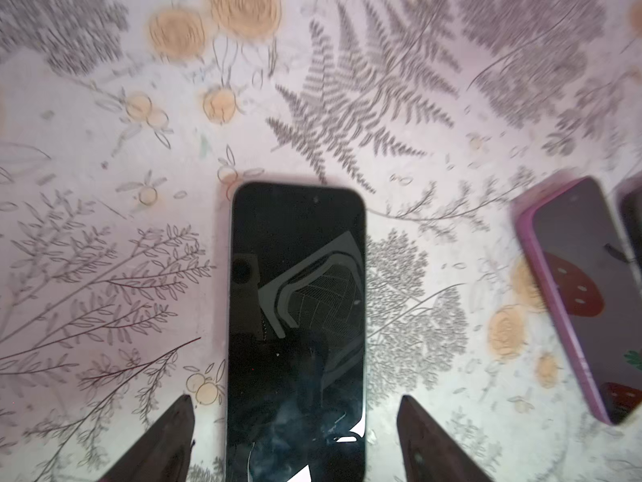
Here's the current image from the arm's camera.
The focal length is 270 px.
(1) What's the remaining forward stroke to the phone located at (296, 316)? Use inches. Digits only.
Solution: 1.6
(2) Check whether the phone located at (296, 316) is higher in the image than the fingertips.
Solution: yes
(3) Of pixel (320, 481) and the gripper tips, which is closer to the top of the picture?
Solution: the gripper tips
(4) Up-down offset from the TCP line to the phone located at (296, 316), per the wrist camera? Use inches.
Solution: up: 0.1
